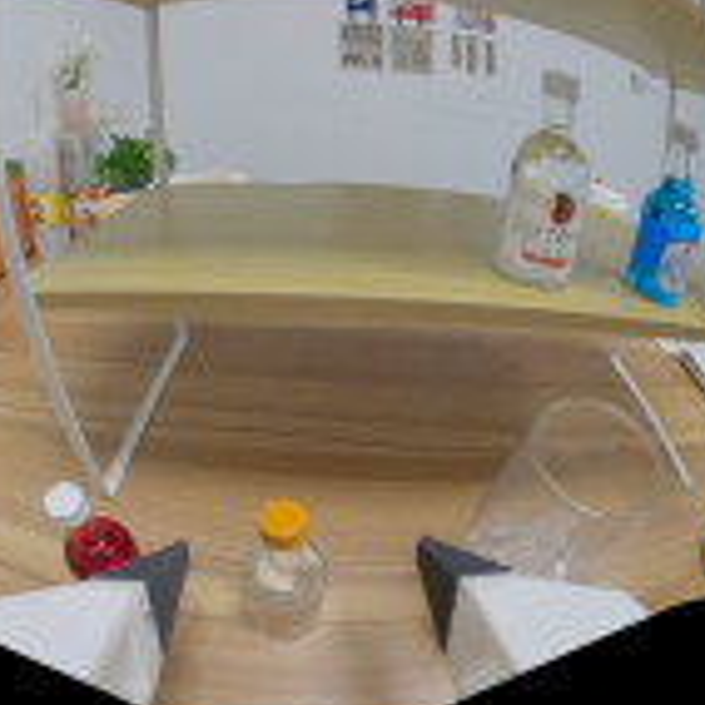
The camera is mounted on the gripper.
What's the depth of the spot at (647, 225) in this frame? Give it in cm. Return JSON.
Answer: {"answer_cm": 18}
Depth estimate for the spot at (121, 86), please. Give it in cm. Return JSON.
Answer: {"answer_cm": 137}
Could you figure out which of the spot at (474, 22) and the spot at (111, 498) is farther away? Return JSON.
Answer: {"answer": "spot at (474, 22)"}
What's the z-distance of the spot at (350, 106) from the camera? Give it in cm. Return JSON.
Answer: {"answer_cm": 167}
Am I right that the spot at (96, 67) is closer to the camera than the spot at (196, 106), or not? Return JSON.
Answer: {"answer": true}
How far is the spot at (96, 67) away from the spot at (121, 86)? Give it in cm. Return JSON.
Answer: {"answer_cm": 22}
